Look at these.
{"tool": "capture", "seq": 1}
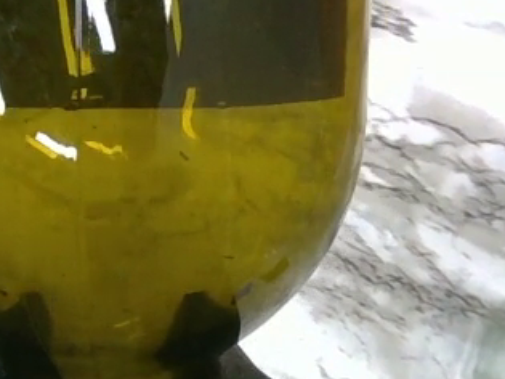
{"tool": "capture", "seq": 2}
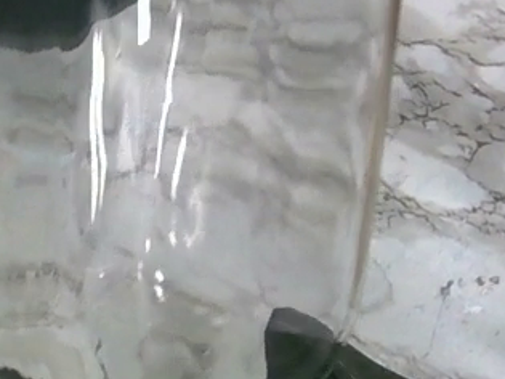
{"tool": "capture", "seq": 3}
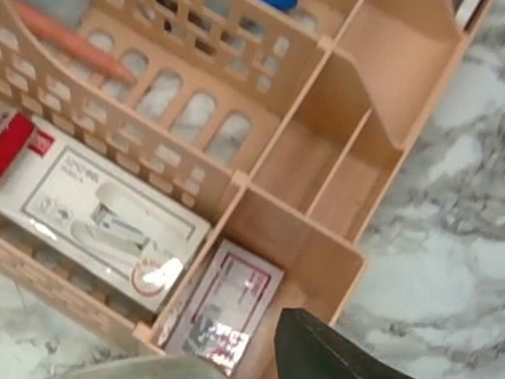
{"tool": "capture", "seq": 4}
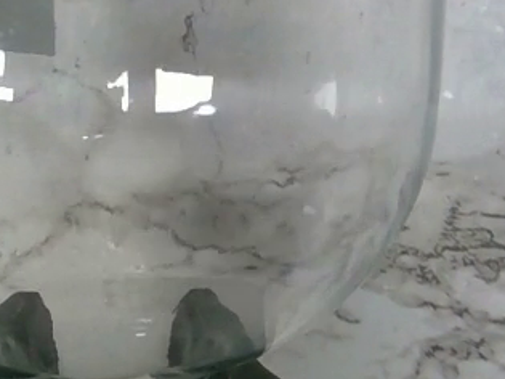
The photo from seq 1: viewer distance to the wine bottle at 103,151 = 8.4cm
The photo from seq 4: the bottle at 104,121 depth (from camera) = 17.5cm
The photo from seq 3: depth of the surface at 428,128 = 43.7cm
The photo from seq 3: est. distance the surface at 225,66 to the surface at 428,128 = 12.9cm
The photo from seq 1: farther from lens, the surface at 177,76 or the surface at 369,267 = the surface at 369,267
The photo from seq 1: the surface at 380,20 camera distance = 43.2cm
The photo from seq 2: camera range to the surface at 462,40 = 40.0cm
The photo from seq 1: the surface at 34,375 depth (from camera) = 9.8cm
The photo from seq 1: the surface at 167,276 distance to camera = 9.0cm
